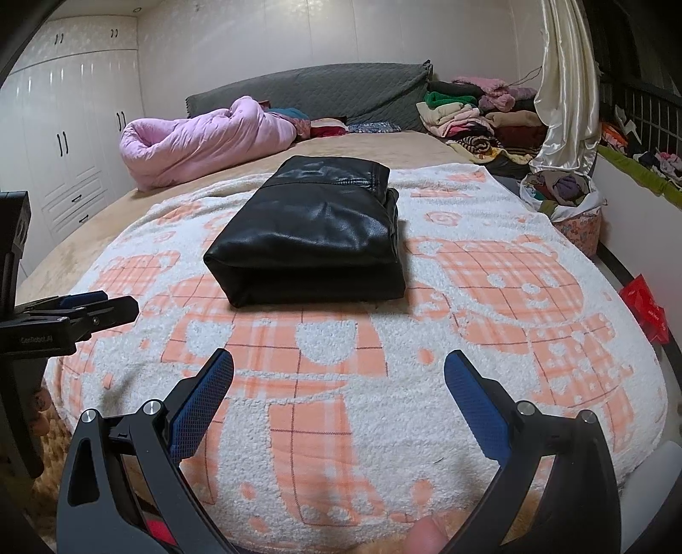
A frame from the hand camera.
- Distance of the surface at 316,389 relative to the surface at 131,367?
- About 215 millimetres
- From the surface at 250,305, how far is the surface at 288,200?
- About 130 millimetres
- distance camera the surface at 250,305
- About 282 millimetres
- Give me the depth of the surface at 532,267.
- About 290 millimetres
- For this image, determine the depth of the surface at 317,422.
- About 178 millimetres
